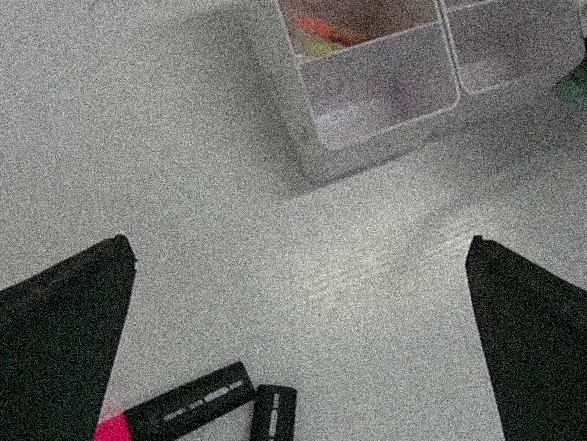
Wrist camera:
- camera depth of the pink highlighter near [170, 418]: 34.5 cm
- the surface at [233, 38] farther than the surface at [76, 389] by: 30.0 cm
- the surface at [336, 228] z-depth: 39.5 cm
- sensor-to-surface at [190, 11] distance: 42.3 cm
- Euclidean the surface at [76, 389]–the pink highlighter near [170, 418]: 23.9 cm
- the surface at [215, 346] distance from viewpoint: 37.0 cm
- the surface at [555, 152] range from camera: 42.4 cm
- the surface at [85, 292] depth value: 12.4 cm
